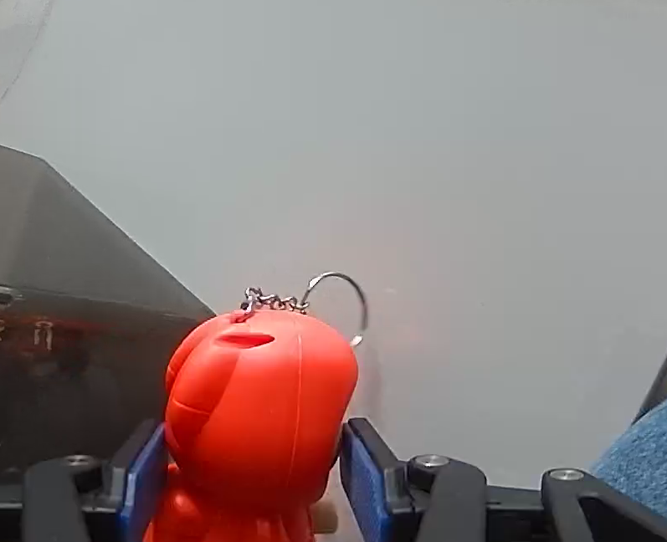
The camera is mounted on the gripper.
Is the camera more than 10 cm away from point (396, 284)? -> Yep
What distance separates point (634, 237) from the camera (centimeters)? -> 16.5 cm
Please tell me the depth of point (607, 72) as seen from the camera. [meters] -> 0.173 m
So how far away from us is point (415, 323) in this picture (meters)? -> 0.201 m
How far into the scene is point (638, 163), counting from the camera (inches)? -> 6.5 in
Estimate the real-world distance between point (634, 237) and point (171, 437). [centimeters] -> 13.5 cm
